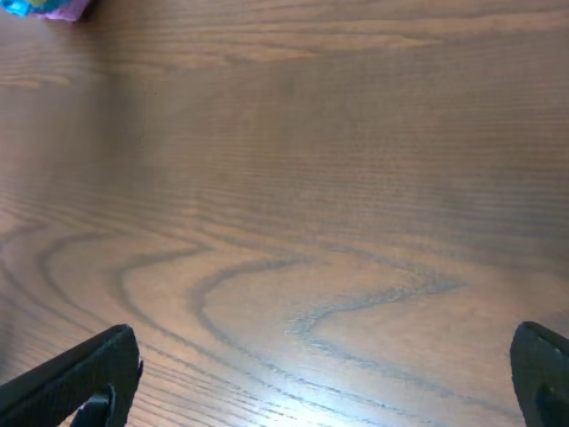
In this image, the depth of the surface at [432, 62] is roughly 0.279 m.
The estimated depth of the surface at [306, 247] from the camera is 0.282 m.
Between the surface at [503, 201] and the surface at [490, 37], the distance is 0.125 m.
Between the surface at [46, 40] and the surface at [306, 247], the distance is 0.514 m.
